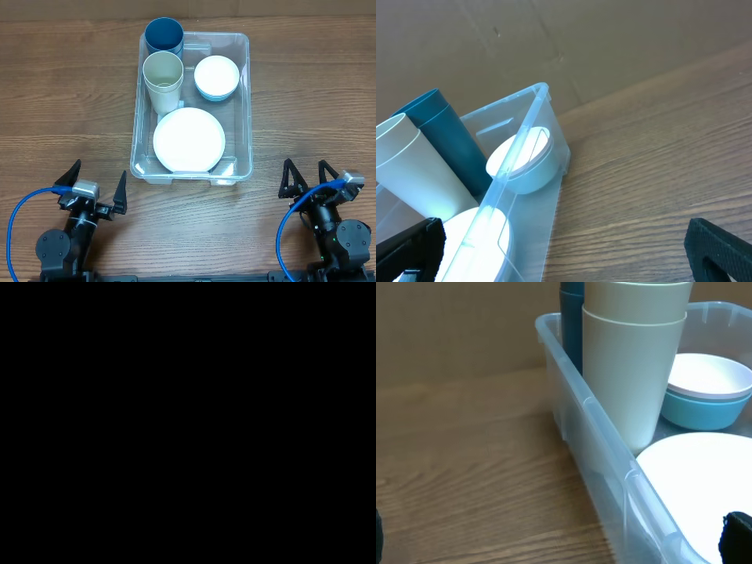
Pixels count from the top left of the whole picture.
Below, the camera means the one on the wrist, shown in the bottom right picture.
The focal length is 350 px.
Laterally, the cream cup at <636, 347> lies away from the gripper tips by 6.6 centimeters to the right.
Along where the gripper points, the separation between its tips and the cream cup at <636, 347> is 20.0 centimeters.
